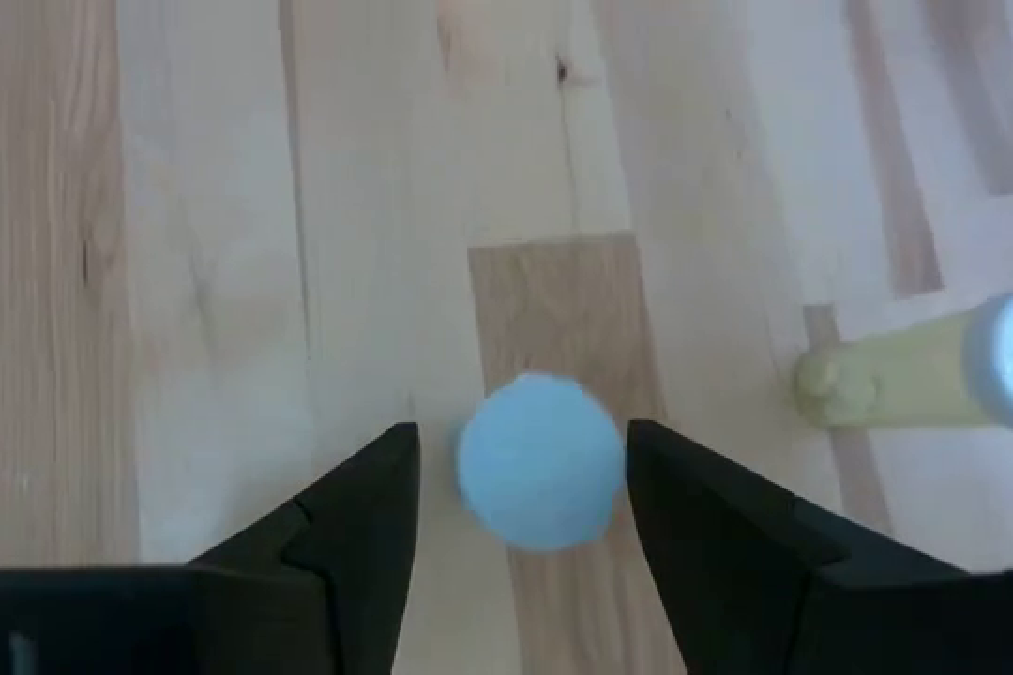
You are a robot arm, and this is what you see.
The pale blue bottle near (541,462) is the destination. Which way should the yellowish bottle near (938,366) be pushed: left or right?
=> Left.
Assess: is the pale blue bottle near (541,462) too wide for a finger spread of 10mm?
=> Yes.
